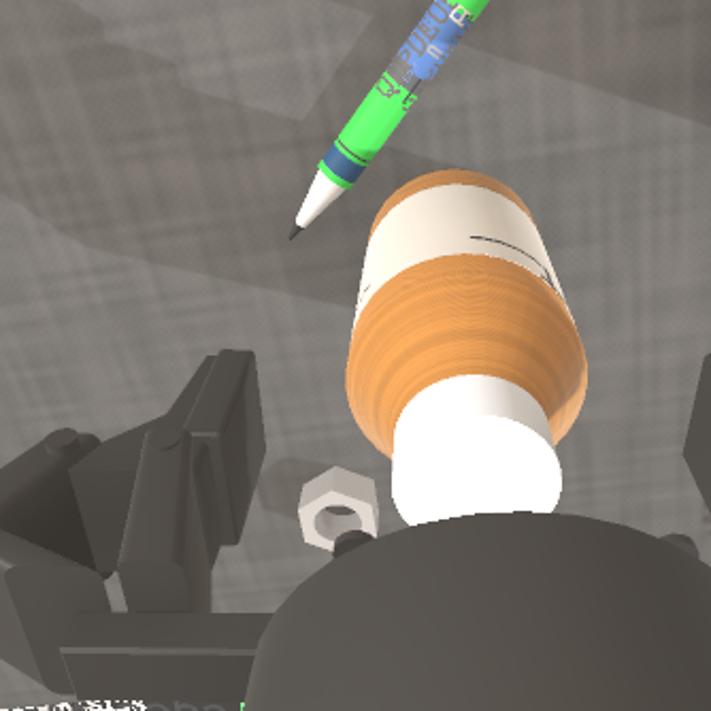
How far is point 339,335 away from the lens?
24.4cm

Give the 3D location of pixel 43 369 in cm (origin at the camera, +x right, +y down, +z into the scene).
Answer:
(-10.3, 0.4, 25.9)

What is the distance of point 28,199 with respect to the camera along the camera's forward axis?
0.752 ft

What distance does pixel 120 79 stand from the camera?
0.21m

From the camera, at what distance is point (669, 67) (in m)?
0.19

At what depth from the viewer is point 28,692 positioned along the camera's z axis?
1.128 ft

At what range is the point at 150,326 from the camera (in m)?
0.25

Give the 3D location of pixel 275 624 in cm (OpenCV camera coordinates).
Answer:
(-0.8, 2.8, 8.1)

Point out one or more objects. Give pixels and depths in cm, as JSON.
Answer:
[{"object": "bottle", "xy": [463, 350], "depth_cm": 14.0}, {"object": "nut", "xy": [337, 490], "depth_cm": 26.0}, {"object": "marker", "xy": [441, 26], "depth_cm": 18.5}]

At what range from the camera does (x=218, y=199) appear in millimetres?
224

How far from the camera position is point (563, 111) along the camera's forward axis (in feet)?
0.67
